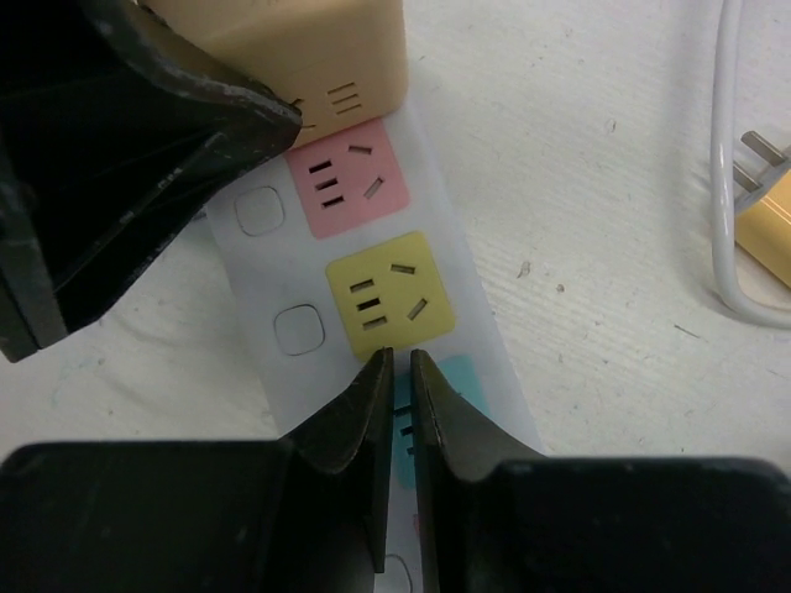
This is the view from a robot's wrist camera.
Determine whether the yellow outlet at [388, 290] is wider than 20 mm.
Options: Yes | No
Yes

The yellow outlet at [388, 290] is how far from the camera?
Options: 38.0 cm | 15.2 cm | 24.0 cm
15.2 cm

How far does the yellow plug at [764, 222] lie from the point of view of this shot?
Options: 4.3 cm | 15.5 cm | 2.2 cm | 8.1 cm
15.5 cm

